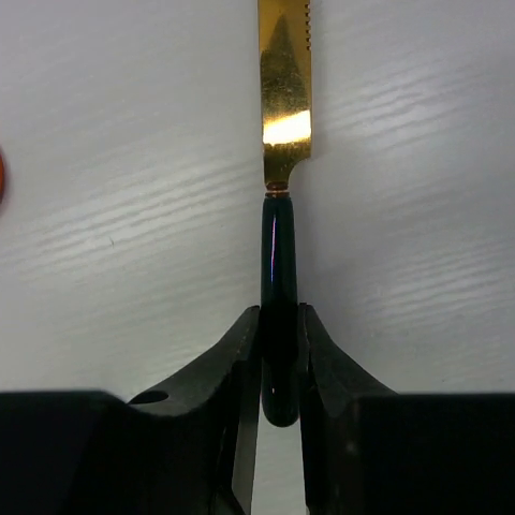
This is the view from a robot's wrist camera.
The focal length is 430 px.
**Question:** For my lab report, what is the width of the dark green handle? No need to be exact.
**Answer:** roughly 0.01 m

**Question:** The length of the dark green handle is what? No need to be exact.
**Answer:** roughly 0.08 m

**Question:** Work out how far the gold-bladed knife located at <283, 18> is from the dark green handle located at <278, 300>. No need to be exact.
**Answer:** roughly 0.09 m

